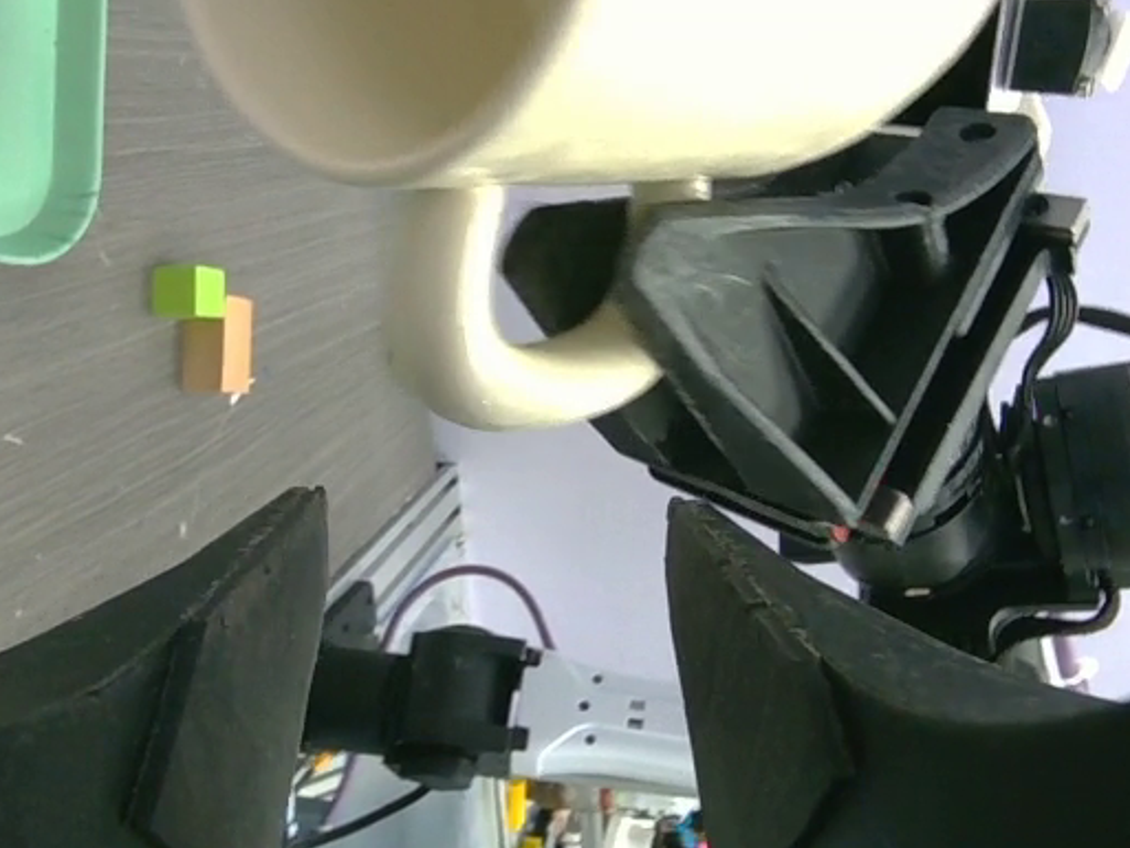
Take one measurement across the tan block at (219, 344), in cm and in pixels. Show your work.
Real size: about 3.5 cm
Edge pixels: (181, 344), (252, 344)
Apparent size = 252 - 181 = 71 px
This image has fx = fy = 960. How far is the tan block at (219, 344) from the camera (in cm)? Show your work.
Distance from the camera = focal length * real size / apparent size = 960 * 3.5 / 71 = 47.3 cm
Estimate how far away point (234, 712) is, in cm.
9.6
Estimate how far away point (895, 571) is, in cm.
27.8
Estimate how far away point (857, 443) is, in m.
0.190
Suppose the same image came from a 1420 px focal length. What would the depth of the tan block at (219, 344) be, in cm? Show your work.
Distance from the camera = focal length * real size / apparent size = 1420 * 3.5 / 71 = 70.0 cm
